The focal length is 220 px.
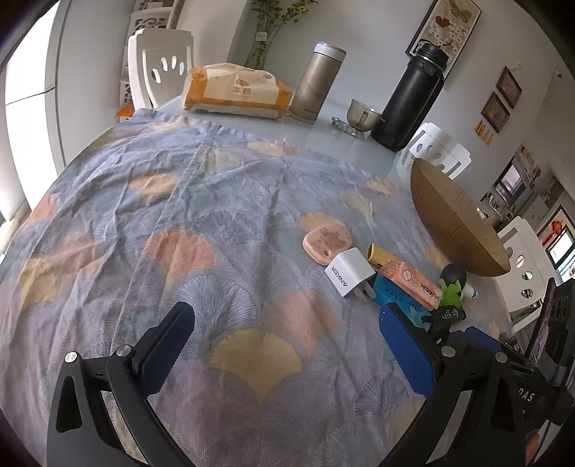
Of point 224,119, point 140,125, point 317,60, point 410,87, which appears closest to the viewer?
point 140,125

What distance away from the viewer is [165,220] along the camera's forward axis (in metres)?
0.16

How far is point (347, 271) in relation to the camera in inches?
6.42

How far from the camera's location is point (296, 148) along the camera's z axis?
32.1 cm

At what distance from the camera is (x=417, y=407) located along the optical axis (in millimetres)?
119

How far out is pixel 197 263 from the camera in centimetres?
14.7

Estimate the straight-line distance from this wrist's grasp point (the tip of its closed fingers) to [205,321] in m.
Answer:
0.05

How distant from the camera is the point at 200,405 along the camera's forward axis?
0.09m

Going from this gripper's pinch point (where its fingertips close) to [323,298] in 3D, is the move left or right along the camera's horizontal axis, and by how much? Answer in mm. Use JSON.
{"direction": "right", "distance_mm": 30}

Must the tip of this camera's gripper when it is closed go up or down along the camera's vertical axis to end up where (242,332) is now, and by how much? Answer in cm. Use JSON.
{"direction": "down", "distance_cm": 2.3}

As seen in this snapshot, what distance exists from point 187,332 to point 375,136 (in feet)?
2.32

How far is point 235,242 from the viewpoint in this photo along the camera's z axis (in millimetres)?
171

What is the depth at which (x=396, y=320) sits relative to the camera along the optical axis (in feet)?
0.29

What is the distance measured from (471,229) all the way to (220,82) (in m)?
0.57

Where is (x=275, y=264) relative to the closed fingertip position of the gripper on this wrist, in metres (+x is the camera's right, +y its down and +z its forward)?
(-0.008, -0.016, 0.041)

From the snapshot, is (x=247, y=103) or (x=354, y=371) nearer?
(x=354, y=371)

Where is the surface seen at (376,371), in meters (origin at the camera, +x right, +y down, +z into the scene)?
(0.070, 0.100, 0.136)

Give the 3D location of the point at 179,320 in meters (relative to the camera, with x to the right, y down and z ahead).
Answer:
(-0.048, 0.037, 0.088)

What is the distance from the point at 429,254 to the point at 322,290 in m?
0.20

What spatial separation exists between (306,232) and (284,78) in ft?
2.98

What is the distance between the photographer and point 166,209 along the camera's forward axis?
167 mm

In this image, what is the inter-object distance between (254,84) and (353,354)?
0.43m

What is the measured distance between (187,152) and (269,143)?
0.408 ft

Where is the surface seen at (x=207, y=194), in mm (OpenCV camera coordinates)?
(-72, -43, 193)

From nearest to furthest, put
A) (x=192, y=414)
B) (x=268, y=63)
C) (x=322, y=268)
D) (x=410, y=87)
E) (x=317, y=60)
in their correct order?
(x=192, y=414) → (x=322, y=268) → (x=317, y=60) → (x=410, y=87) → (x=268, y=63)

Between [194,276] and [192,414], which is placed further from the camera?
[194,276]

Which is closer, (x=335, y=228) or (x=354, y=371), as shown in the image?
(x=354, y=371)
